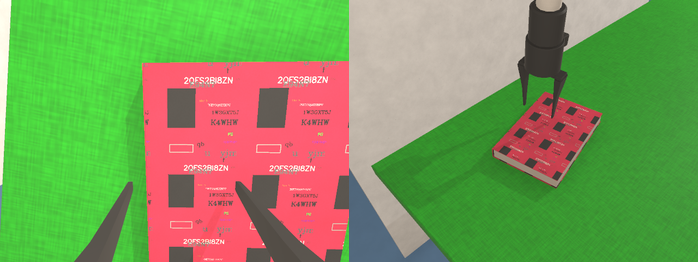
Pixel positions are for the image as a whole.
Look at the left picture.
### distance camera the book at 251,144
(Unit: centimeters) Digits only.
13

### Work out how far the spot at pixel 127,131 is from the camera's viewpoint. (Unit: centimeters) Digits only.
16

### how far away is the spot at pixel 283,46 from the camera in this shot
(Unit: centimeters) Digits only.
14

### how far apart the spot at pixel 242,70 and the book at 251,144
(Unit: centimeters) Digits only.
5

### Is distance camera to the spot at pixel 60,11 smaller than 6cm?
no

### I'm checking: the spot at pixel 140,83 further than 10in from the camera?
no

